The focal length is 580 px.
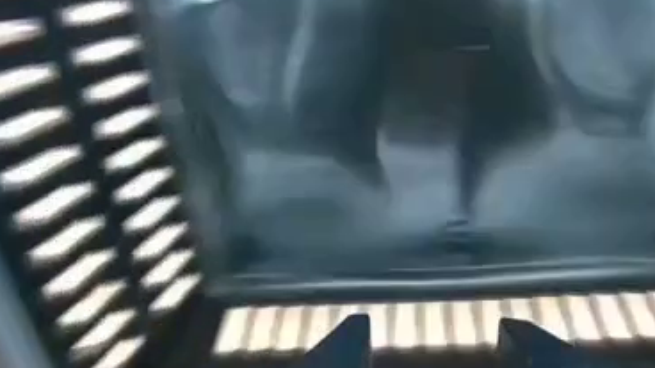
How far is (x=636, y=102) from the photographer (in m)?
0.175

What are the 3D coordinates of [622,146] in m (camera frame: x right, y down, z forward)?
(0.096, -0.012, 0.180)

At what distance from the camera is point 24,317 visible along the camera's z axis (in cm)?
16.1

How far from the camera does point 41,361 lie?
0.165 meters

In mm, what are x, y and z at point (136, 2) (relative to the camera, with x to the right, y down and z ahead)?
(-56, -53, 182)

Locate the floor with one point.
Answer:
(444,127)

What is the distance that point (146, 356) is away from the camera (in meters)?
0.194

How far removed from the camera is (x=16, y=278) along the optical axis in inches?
6.26

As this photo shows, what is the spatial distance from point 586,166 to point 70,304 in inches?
6.50

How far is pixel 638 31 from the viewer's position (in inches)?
6.64

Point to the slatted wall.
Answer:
(444, 331)

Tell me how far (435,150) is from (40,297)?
4.91 inches

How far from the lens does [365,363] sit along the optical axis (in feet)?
0.272

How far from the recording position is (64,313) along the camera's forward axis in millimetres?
171
